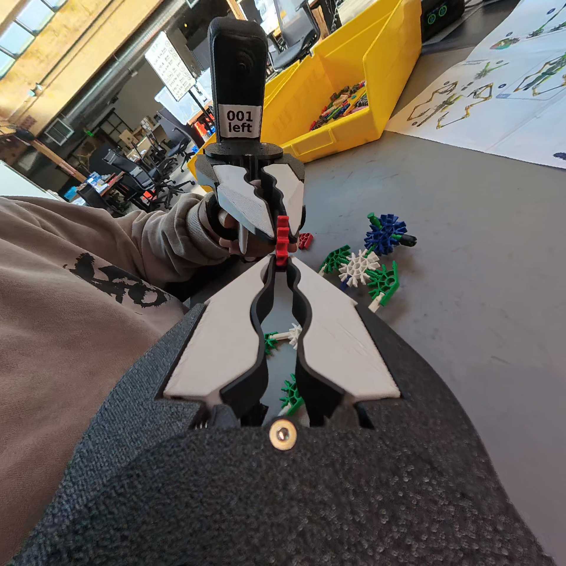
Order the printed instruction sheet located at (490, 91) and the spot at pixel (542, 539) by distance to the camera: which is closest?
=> spot at pixel (542, 539)
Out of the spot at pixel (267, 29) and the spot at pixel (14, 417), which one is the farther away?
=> spot at pixel (267, 29)
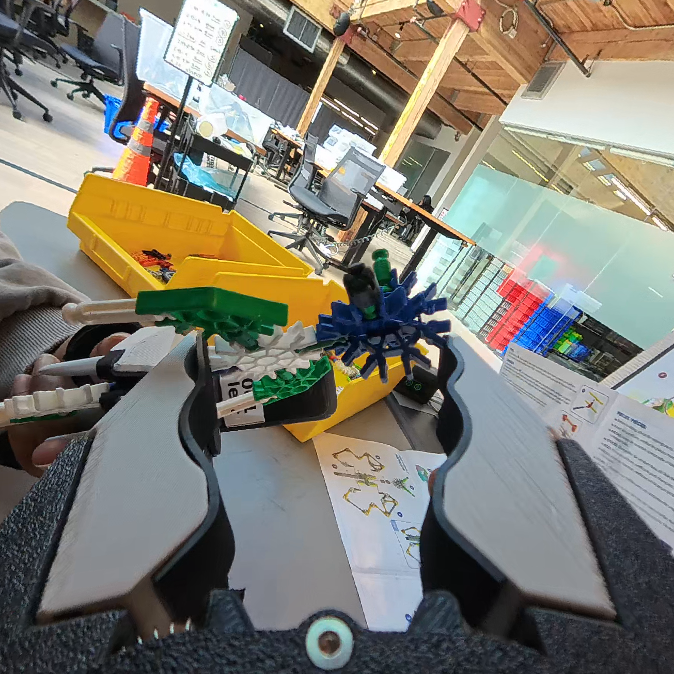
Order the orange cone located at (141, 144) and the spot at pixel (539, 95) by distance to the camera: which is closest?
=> orange cone located at (141, 144)
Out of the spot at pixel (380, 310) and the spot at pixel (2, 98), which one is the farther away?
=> spot at pixel (2, 98)
